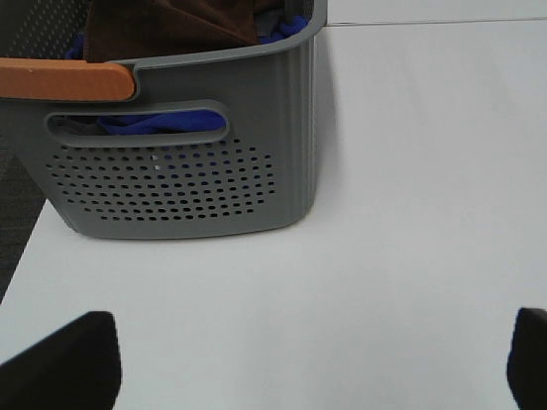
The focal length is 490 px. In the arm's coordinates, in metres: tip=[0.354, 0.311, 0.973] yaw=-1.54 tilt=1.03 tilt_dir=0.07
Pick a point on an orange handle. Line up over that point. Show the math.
Orange handle: at (63, 80)
Where the gripper would land: below the image
Error right in the image: about -0.151 m
Error up in the image: about 0.194 m
Image right, in the arm's axes = (cos(yaw), sin(yaw)) = (cos(-1.54), sin(-1.54)) = (0.031, -1.000)
Image up, in the arm's axes = (-sin(yaw), cos(yaw)) = (1.000, 0.031)
Move = error right * image right + error up * image up = -0.151 * (0.031, -1.000) + 0.194 * (1.000, 0.031) = (0.189, 0.157) m
Target = tip + move = (0.354, 0.311) + (0.189, 0.157) = (0.543, 0.468) m
Length of the move = sqrt(0.189^2 + 0.157^2) = 0.246 m
Already lined up (within 0.02 m)? 0.246 >= 0.02, so no
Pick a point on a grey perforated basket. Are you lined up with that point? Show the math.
Grey perforated basket: at (187, 183)
Where the gripper would land: below the image
Error right in the image: about -0.105 m
Error up in the image: about 0.205 m
Image right, in the arm's axes = (cos(yaw), sin(yaw)) = (cos(-1.54), sin(-1.54)) = (0.031, -1.000)
Image up, in the arm's axes = (-sin(yaw), cos(yaw)) = (1.000, 0.031)
Move = error right * image right + error up * image up = -0.105 * (0.031, -1.000) + 0.205 * (1.000, 0.031) = (0.202, 0.111) m
Target = tip + move = (0.354, 0.311) + (0.202, 0.111) = (0.556, 0.422) m
Length of the move = sqrt(0.202^2 + 0.111^2) = 0.230 m
Lined up (within 0.02 m)? 0.230 >= 0.02, so no
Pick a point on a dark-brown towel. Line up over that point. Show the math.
Dark-brown towel: at (173, 21)
Where the gripper would land: below the image
Error right in the image: about -0.125 m
Error up in the image: about 0.340 m
Image right, in the arm's axes = (cos(yaw), sin(yaw)) = (cos(-1.54), sin(-1.54)) = (0.031, -1.000)
Image up, in the arm's axes = (-sin(yaw), cos(yaw)) = (1.000, 0.031)
Move = error right * image right + error up * image up = -0.125 * (0.031, -1.000) + 0.340 * (1.000, 0.031) = (0.336, 0.136) m
Target = tip + move = (0.354, 0.311) + (0.336, 0.136) = (0.690, 0.447) m
Length of the move = sqrt(0.336^2 + 0.136^2) = 0.362 m
Already lined up (within 0.02 m)? 0.362 >= 0.02, so no
